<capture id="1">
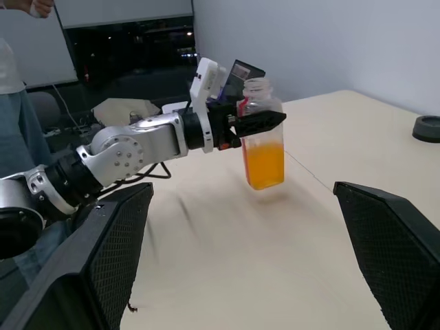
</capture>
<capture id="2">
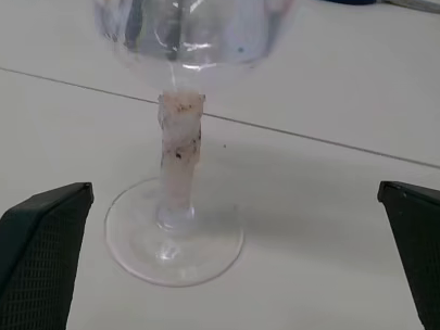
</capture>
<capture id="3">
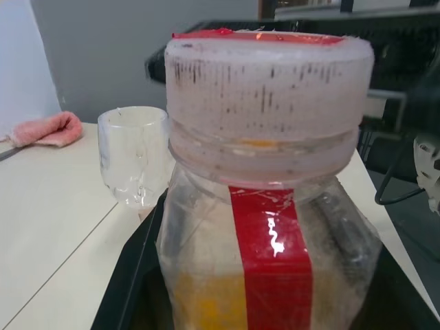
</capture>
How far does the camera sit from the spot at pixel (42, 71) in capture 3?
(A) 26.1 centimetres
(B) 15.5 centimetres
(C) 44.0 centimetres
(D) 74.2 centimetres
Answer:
(D) 74.2 centimetres
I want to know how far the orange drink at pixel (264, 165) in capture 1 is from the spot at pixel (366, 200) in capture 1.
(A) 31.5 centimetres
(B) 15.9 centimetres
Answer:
(A) 31.5 centimetres
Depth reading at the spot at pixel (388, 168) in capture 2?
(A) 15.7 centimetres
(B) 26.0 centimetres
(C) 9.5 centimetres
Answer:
(B) 26.0 centimetres
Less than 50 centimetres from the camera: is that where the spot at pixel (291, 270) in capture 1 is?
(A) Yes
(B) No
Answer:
(A) Yes
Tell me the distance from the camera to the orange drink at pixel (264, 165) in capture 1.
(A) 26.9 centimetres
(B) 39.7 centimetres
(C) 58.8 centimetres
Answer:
(B) 39.7 centimetres
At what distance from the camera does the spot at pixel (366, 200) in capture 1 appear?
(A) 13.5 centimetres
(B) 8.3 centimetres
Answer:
(B) 8.3 centimetres
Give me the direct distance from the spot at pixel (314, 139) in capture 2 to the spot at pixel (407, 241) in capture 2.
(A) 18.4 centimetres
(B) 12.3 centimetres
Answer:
(A) 18.4 centimetres
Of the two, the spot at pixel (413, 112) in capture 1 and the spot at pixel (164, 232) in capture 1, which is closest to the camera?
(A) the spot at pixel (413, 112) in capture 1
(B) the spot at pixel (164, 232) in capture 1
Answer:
(B) the spot at pixel (164, 232) in capture 1
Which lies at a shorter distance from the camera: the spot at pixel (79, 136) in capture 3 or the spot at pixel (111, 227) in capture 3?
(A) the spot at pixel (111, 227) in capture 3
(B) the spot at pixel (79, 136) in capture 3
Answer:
(A) the spot at pixel (111, 227) in capture 3
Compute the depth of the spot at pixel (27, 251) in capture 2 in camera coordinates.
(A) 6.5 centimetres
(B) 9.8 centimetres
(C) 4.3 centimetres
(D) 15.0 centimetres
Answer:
(A) 6.5 centimetres
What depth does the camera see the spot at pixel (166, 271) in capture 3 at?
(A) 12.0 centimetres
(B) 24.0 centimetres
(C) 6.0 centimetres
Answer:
(C) 6.0 centimetres
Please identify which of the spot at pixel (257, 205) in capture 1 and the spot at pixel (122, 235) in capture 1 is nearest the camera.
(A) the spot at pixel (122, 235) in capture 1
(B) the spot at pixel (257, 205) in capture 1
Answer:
(A) the spot at pixel (122, 235) in capture 1
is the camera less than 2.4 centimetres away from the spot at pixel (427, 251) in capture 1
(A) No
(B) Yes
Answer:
(A) No
